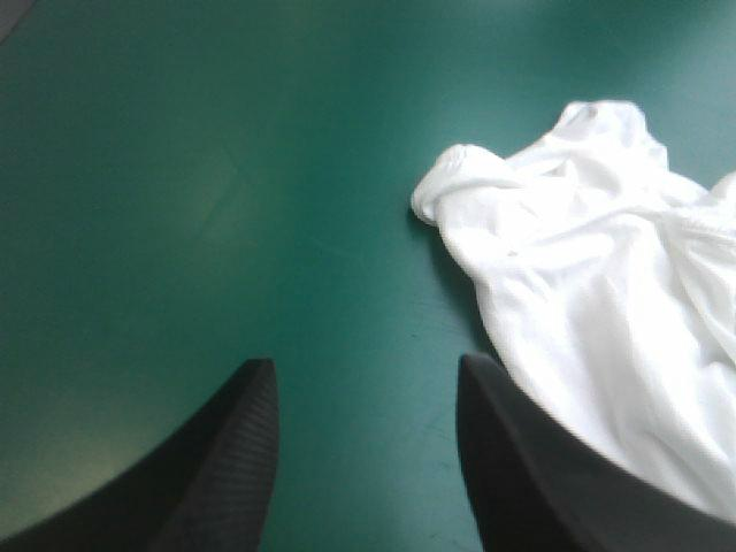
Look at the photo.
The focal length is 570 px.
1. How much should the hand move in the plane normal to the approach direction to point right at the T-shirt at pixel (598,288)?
right: 11.8 centimeters, then down: 4.9 centimeters
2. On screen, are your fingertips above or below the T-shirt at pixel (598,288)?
below
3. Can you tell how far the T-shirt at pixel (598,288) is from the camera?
roughly 28.9 centimeters
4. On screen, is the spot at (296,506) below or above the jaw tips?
below
